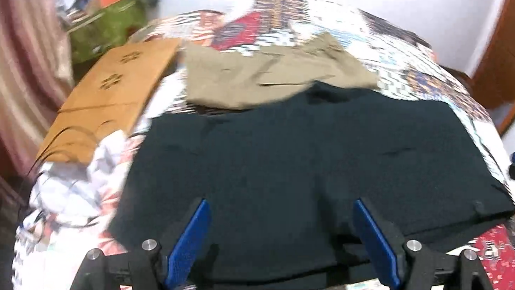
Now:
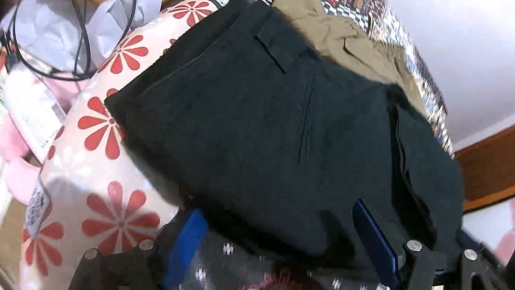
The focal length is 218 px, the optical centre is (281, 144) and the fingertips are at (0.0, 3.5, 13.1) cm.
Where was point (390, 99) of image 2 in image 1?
[314, 101]
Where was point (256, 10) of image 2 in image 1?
[161, 126]
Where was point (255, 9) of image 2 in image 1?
[160, 125]
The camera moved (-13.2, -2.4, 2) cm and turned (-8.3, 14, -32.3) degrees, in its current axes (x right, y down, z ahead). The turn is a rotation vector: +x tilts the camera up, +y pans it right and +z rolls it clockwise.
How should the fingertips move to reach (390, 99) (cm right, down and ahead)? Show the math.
Same point in image 1: (314, 101)
Lens distortion: too large to triangulate
Estimated depth ≈ 25.0 cm
Right of the camera ≈ 13.9 cm
Down from the camera ≈ -5.7 cm
Offset = (right, down, depth) − fingertips = (13.9, -5.7, 25.0) − (0.0, 3.5, 13.1) = (13.9, -9.2, 11.9) cm
Is that point where the fingertips would close? no
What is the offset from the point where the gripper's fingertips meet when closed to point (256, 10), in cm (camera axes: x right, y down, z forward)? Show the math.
Same point in image 1: (161, 126)
Lens distortion: too large to triangulate
Estimated depth ≈ 17.5 cm
Right of the camera ≈ -2.3 cm
Down from the camera ≈ -12.4 cm
Offset = (right, down, depth) − fingertips = (-2.3, -12.4, 17.5) − (0.0, 3.5, 13.1) = (-2.3, -15.9, 4.4) cm
Is that point where the fingertips would close? no
